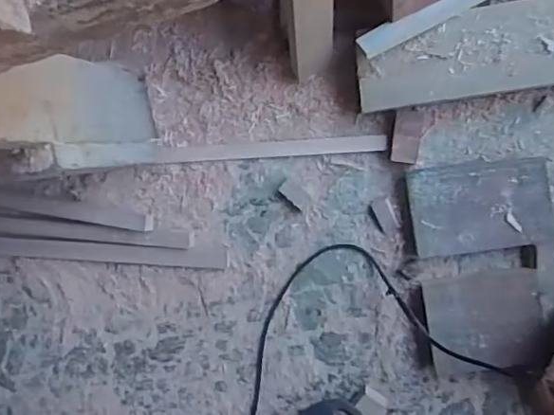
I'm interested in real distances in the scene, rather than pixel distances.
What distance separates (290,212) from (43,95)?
1.360 feet

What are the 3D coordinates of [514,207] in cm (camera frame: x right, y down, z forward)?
(35.4, -0.1, 84.3)

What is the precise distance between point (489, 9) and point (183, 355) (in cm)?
72.8

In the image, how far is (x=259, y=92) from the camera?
90.1 cm

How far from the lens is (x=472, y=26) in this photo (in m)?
0.779

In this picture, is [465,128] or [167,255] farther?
[167,255]

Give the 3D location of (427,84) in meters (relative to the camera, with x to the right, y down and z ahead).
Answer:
(0.218, -0.178, 0.821)

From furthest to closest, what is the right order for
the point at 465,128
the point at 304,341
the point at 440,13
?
the point at 304,341, the point at 465,128, the point at 440,13

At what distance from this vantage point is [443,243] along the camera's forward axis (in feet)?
2.850

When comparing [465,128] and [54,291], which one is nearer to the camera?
[465,128]

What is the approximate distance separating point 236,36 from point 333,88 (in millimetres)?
175

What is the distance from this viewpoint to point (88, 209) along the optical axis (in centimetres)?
96.4

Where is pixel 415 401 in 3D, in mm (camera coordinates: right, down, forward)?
(227, 319, 930)

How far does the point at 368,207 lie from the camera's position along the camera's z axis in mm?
904

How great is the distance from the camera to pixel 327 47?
826mm

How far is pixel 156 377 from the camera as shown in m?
0.997

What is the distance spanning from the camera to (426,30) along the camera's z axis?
0.791 metres

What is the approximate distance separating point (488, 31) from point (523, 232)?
29.6 centimetres

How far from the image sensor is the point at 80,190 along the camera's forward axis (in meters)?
0.965

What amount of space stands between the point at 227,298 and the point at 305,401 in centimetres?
21.7

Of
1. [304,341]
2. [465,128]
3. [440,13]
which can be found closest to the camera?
[440,13]

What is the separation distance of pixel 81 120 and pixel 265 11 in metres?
0.342

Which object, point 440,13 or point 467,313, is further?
point 467,313
